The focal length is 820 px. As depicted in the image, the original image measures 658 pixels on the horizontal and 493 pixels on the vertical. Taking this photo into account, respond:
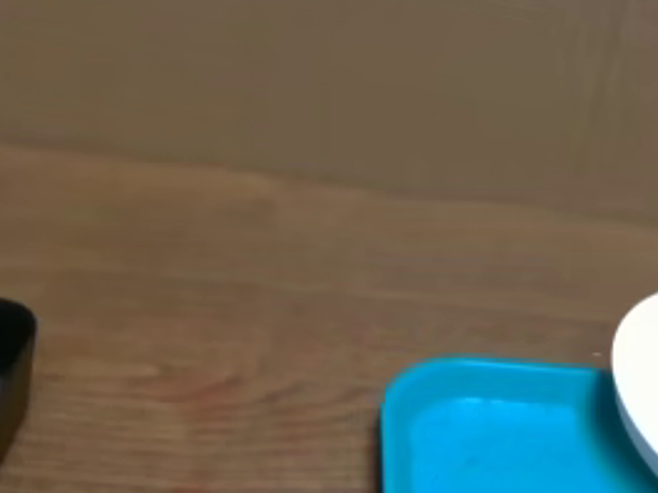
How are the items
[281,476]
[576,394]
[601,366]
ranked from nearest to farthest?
[281,476]
[576,394]
[601,366]

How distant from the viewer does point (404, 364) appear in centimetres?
41.6

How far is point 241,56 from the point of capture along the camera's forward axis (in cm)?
59.4

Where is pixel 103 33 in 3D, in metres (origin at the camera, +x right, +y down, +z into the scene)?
(-0.157, -0.149, 0.595)

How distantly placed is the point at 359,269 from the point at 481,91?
18.0 centimetres

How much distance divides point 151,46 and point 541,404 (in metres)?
0.378

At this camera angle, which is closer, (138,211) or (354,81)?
(138,211)

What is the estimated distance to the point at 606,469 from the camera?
1.155 ft

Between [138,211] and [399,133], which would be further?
[399,133]

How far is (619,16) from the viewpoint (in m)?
0.560

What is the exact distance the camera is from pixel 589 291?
502 mm

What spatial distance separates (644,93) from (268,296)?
12.59 inches

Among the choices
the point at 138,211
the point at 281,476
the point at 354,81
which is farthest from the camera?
the point at 354,81

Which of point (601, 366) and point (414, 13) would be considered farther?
point (414, 13)

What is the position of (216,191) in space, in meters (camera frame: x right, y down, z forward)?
(-0.077, -0.038, 0.578)

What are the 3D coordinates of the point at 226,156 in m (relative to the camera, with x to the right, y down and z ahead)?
(-0.076, -0.067, 0.626)

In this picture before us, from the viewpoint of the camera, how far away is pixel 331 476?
340 millimetres

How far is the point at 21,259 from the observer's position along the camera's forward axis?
18.68 inches

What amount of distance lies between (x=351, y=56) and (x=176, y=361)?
281 millimetres

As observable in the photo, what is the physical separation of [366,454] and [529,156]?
12.93 inches

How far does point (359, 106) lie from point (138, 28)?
0.163 meters

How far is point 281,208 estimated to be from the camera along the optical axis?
0.564 m

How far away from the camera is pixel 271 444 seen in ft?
1.162
